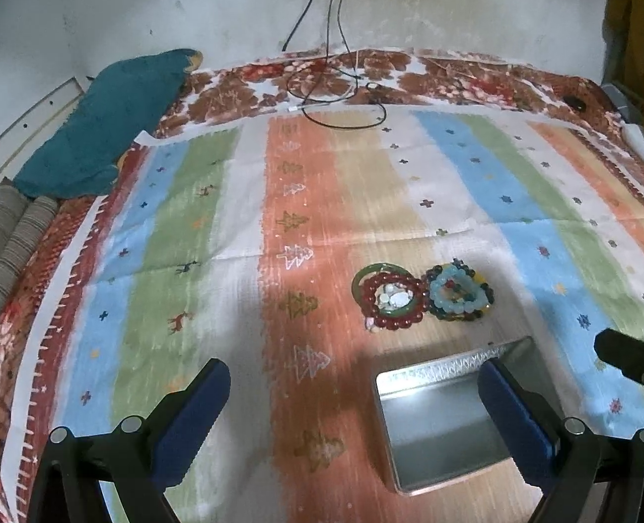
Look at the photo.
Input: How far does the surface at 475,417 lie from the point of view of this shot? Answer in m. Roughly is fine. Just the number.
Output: 0.22
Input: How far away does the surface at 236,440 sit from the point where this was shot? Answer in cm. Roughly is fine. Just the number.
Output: 23
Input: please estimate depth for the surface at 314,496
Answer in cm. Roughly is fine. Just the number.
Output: 19
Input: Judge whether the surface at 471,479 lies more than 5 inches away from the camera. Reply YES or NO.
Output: YES
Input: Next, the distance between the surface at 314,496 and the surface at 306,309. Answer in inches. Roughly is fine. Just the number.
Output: 7
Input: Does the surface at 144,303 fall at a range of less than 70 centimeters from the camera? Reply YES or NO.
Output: YES
